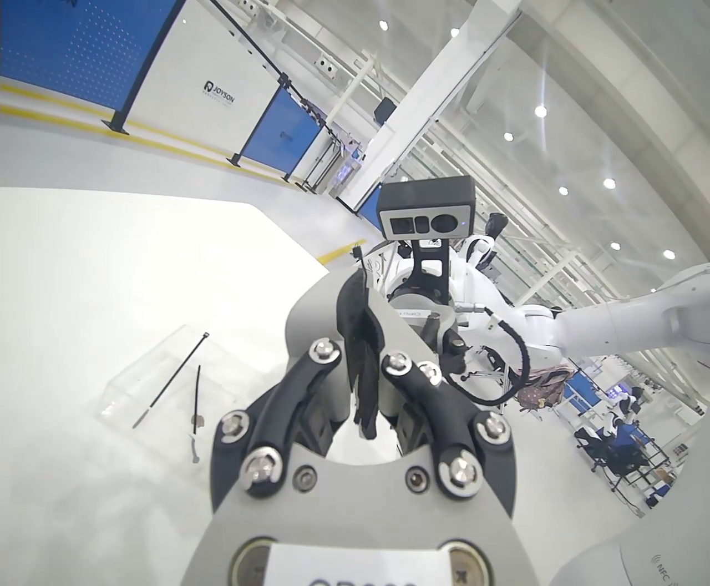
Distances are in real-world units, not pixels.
Checking: how far is the point at (125,333) from the point at (272,480)? A rough figure will do. Don't use digits. -> Twenty-nine centimetres
Checking: how far is the point at (217,33) from the point at (144,142)? A rough figure will do. Don't use digits. -> One hundred centimetres
Checking: how far is the point at (450,67) from the point at (262,187)? A rough figure will do. Don't use digits. -> Three hundred sixty-seven centimetres
camera to the point at (272,480) distance pls
A rough figure will do. Don't use digits. -> Five centimetres
hey which is further back, the point at (262,187) or the point at (217,33) -> The point at (262,187)
300 centimetres — is the point at (450,67) closer than that to the camera? (Y/N) -> N
